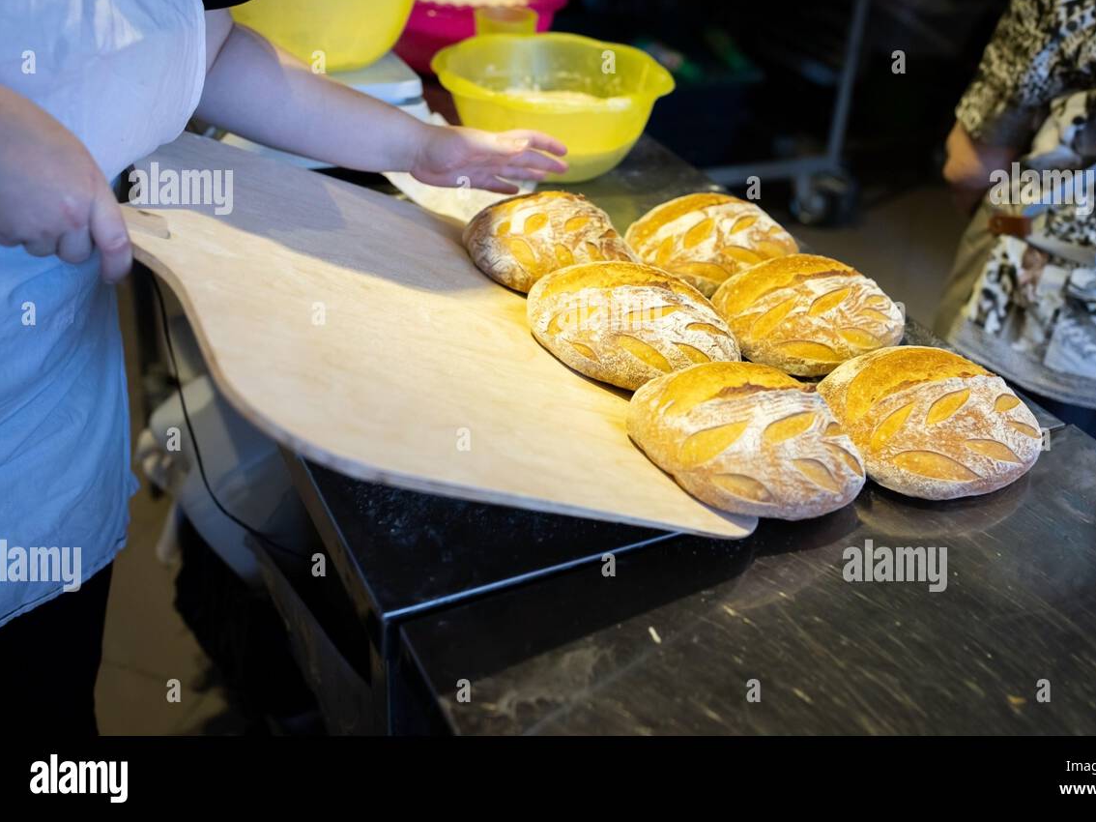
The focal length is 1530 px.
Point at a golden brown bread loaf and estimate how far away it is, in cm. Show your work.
Location: (746, 441)
Edges: (633, 398), (861, 482)
Span in the image = sqrt((861 - 633)**2 + (482 - 398)**2) = 243 px
Actual span ~ 22.0 cm
Distance from the camera = focal length * actual span / span in the image = 1530 * 22.0 / 243 = 138.5 cm
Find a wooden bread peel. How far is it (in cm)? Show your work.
Location: (395, 350)
Edges: (124, 210), (736, 537)
Span in the image = sqrt((736 - 124)**2 + (537 - 210)**2) = 694 px
Actual span ~ 63.2 cm
Distance from the camera = focal length * actual span / span in the image = 1530 * 63.2 / 694 = 139.3 cm
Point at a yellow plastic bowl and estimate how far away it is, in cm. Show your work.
Location: (558, 93)
Edges: (432, 68), (650, 110)
Span in the image = sqrt((650 - 432)**2 + (110 - 68)**2) = 222 px
Actual span ~ 28.2 cm
Distance from the camera = focal length * actual span / span in the image = 1530 * 28.2 / 222 = 194.4 cm
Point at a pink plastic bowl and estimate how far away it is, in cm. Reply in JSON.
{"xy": [462, 18], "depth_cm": 208.4}
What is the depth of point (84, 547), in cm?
158.4
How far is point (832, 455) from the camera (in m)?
1.39
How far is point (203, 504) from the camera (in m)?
1.98
